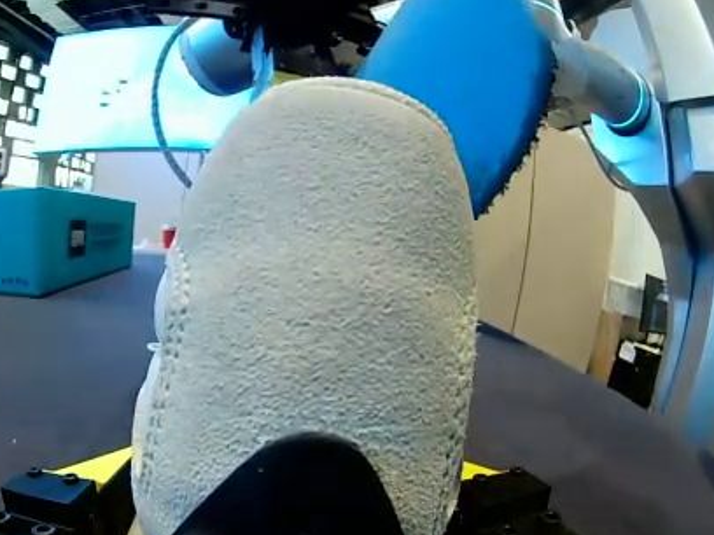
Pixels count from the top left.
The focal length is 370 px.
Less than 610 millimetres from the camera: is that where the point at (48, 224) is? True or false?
True.
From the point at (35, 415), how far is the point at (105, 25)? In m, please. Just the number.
4.979
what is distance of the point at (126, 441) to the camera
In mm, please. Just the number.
131
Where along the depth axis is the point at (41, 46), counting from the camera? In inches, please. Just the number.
118.8
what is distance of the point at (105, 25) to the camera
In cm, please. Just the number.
298.0
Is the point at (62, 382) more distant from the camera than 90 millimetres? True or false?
True.
